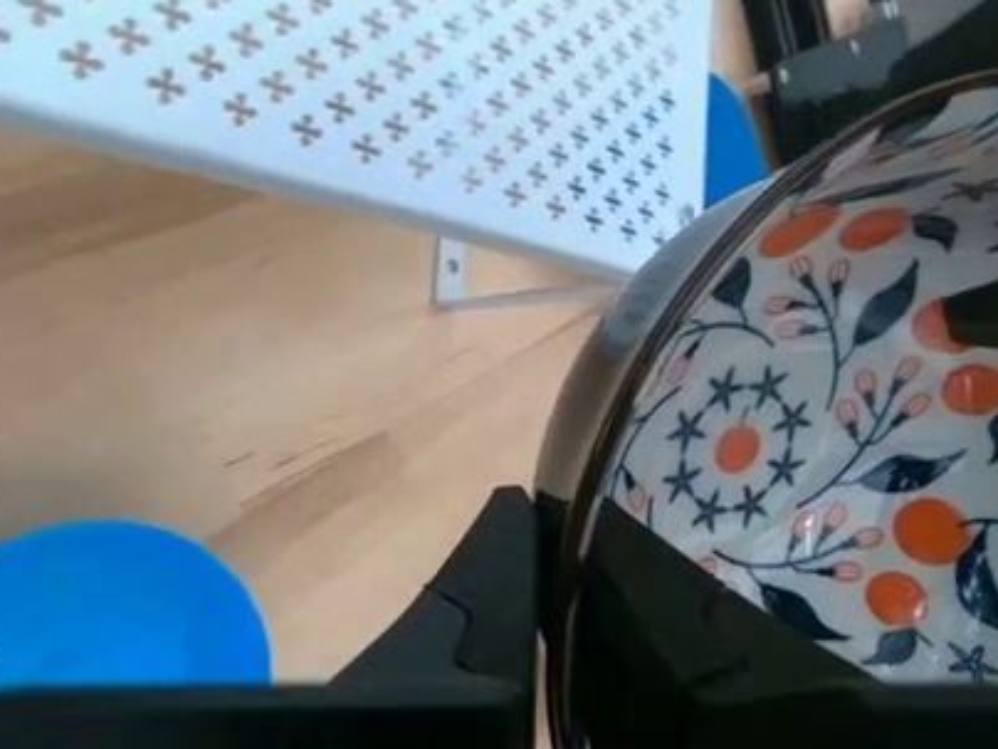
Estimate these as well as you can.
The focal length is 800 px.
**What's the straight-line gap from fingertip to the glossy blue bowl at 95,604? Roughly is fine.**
228 mm

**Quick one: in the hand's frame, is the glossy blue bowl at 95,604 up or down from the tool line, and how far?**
down 108 mm

